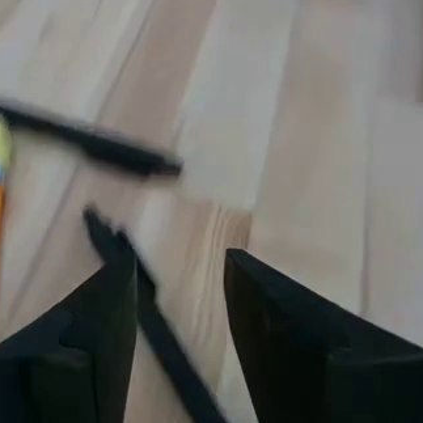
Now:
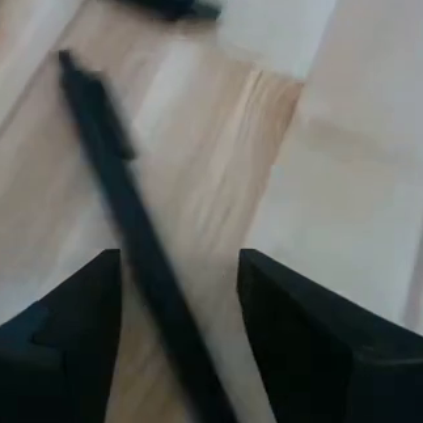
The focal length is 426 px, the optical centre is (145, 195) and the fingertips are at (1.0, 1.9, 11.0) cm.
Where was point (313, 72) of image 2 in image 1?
[258, 204]
